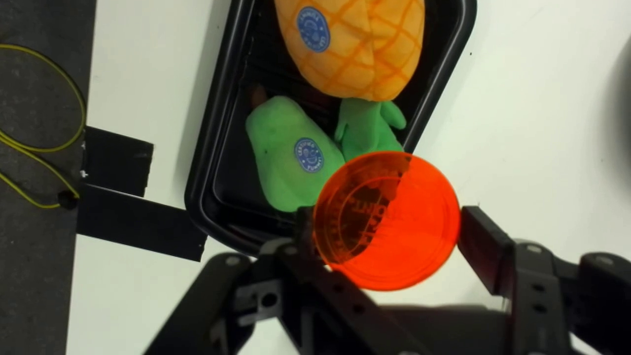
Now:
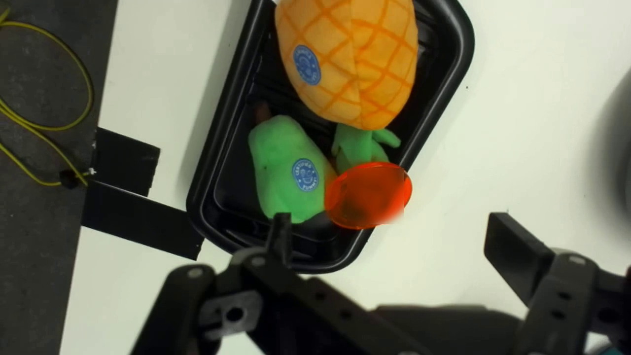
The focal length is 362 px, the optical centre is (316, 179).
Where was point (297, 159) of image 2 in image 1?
[298, 138]
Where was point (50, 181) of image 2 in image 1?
[48, 203]
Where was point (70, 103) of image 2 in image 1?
[63, 123]
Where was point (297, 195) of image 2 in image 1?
[301, 176]
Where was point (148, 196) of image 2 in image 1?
[144, 196]
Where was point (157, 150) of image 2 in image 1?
[151, 145]
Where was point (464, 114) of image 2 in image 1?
[470, 83]
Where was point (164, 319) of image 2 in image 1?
on the gripper
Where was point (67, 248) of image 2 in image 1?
[71, 270]
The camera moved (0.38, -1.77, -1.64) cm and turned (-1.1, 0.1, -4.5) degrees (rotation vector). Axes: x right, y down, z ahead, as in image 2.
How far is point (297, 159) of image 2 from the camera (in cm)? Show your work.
Match in image 1: (298, 138)
Lens distortion: small
Without the rotation = (298, 138) rotated by (1.1, -0.1, 4.5) degrees = (301, 130)
Parallax in y = 130 − 159 = -29 px
Pixels from centre = 130 − 179 = -49 px
Depth = (focal length × move down − pixels from centre × move ahead) ÷ parallax = (362 × (-1.77) − (-49) × (-1.64)) ÷ (-29) = (-640.74 − 80.36) ÷ (-29) = -721.1 ÷ (-29) = 24.9 cm
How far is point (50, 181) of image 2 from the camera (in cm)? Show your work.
Match in image 1: (48, 203)
Lens distortion: small
Without the rotation = (48, 203) rotated by (1.1, -0.1, 4.5) degrees = (46, 175)
Parallax in y = 175 − 181 = -6 px, too small to triangulate
Estimated depth ≈ 112.9 cm
